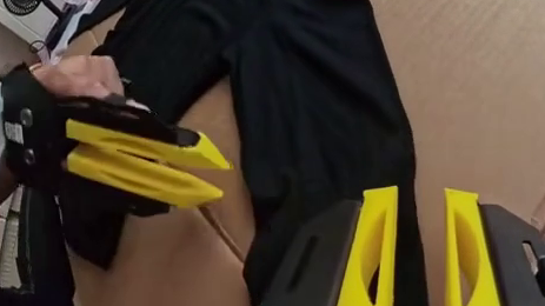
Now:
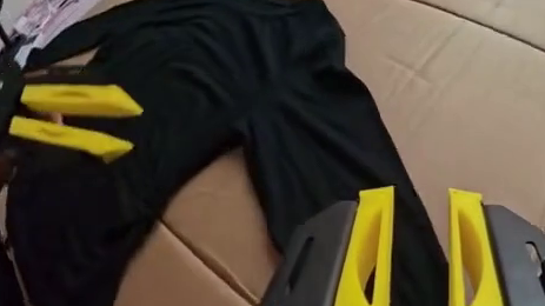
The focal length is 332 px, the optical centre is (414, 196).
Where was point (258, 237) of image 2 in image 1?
[237, 168]
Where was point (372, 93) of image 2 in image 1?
out of view
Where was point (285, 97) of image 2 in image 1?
[280, 16]
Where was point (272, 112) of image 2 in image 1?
[264, 34]
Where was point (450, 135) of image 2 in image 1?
[461, 39]
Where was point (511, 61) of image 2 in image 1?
out of view
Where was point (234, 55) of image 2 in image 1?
out of view
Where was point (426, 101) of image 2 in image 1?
[437, 1]
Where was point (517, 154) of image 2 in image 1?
out of view
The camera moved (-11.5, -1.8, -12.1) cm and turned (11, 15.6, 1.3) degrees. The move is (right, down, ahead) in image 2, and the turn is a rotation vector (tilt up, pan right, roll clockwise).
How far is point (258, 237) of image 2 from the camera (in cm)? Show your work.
In image 1: (237, 168)
Lens distortion: too large to triangulate
Depth by eye ≈ 45.6 cm
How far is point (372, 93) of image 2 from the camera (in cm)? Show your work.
In image 1: out of view, so can't triangulate
Depth by eye ≈ 58.0 cm
